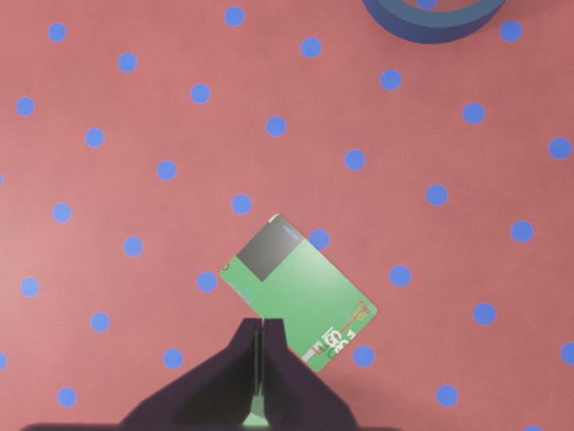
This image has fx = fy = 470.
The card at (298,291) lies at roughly 0.287 m from the camera.
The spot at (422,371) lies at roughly 0.279 m from the camera.
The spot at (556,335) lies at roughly 0.271 m from the camera.
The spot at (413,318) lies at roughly 0.280 m from the camera.
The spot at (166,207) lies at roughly 0.298 m from the camera.
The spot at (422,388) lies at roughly 0.279 m from the camera.
